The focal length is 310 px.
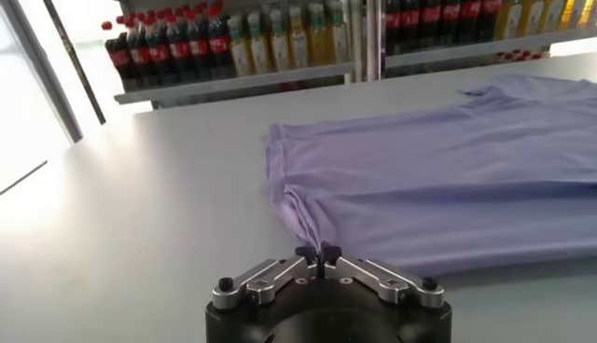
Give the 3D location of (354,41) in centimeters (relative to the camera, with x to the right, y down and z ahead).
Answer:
(19.5, -46.3, 108.1)

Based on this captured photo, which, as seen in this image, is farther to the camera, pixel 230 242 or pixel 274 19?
pixel 274 19

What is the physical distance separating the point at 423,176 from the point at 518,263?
0.396 ft

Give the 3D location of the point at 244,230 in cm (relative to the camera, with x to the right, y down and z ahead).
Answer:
(-5.4, 5.8, 30.2)

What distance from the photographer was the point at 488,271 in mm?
255

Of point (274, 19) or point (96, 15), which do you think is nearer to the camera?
point (274, 19)

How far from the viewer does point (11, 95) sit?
1714 mm

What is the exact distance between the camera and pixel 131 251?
0.291 metres

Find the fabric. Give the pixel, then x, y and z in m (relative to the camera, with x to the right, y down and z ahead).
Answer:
(448, 197), at (0.144, 0.024, 0.296)

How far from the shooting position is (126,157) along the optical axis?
1.504 feet

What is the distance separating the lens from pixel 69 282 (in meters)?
0.269

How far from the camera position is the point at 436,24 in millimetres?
1082

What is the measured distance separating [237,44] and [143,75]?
36.8 centimetres

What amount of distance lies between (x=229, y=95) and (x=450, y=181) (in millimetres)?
1199

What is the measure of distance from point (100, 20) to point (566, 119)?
1788 millimetres

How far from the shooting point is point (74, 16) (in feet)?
4.812

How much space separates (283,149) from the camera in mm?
417

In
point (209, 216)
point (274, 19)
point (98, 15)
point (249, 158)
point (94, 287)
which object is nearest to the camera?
point (94, 287)
